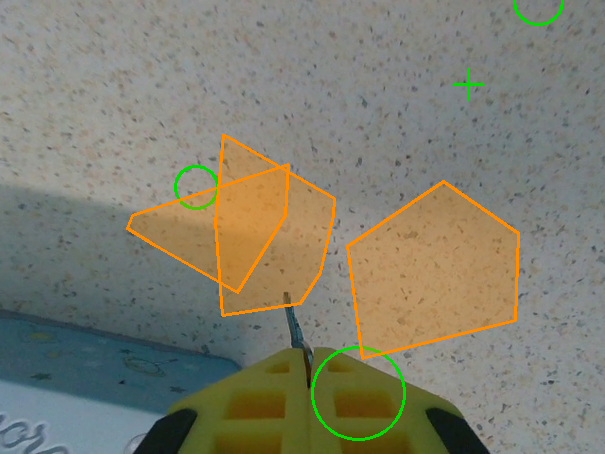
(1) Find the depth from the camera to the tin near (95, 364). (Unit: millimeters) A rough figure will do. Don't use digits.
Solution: one hundred thirty-eight millimetres
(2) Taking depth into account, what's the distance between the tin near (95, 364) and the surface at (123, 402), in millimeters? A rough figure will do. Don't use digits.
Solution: thirty-five millimetres
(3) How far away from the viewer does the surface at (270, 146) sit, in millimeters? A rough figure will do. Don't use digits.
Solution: one hundred ninety-five millimetres
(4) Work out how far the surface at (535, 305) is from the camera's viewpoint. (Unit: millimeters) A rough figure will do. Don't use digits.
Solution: one hundred ninety millimetres
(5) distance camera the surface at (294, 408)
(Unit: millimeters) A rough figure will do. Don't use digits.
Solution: sixty-four millimetres
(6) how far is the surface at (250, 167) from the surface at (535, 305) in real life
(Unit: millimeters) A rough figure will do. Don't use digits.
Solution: one hundred sixty-five millimetres
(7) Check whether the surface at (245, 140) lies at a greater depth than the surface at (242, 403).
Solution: yes
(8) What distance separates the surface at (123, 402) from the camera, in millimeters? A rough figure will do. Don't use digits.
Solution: one hundred thirteen millimetres
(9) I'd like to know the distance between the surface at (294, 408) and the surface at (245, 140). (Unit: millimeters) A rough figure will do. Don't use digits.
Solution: one hundred fifty-five millimetres
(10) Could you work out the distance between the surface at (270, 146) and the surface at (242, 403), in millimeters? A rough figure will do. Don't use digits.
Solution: one hundred forty-six millimetres
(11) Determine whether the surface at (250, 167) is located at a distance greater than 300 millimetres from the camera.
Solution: no
